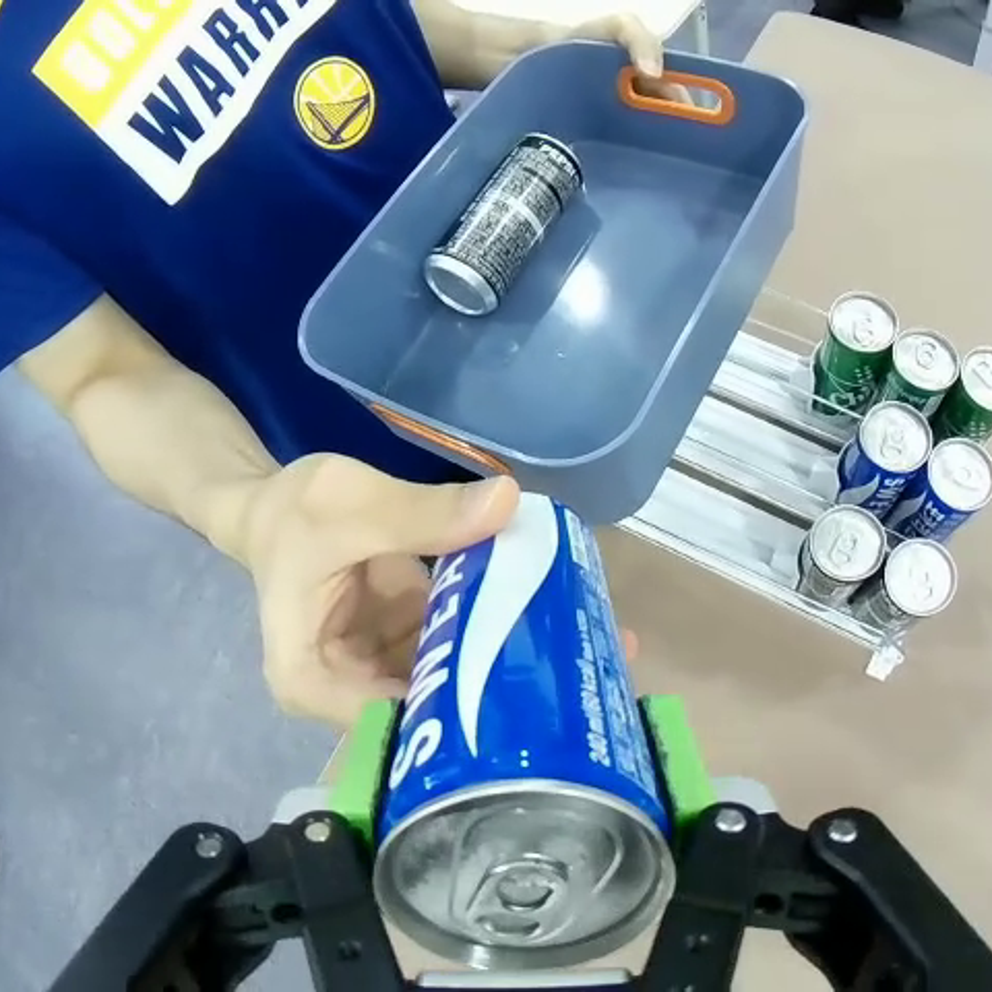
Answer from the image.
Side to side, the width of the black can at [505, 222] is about 48 millimetres.
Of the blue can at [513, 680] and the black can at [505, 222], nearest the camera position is the blue can.
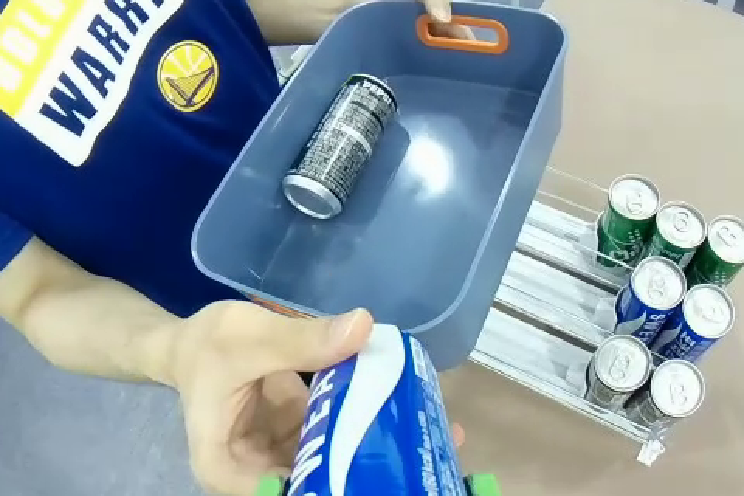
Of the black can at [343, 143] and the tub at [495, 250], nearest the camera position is the tub.
